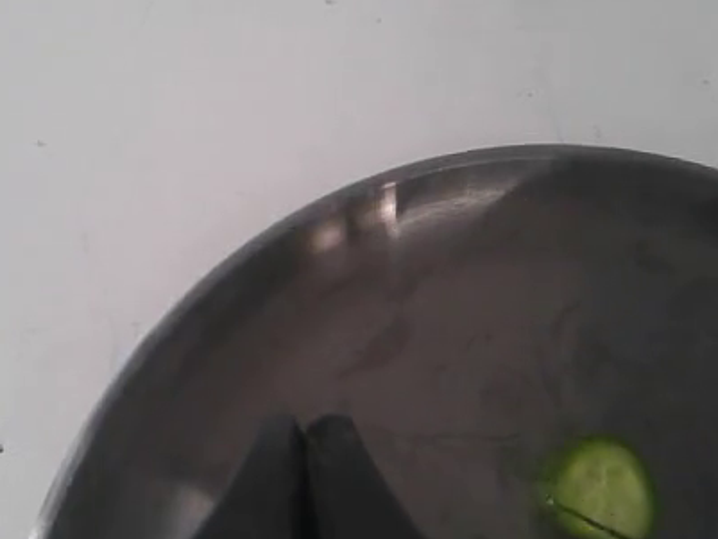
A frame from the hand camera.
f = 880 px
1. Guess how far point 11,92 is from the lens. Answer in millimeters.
about 237 millimeters
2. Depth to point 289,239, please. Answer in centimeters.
about 22.7 centimeters
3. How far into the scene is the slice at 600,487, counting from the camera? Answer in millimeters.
about 215 millimeters
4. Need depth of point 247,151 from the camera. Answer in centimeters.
about 24.1 centimeters
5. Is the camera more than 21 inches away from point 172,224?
no
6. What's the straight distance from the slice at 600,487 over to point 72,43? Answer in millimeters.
about 182 millimeters
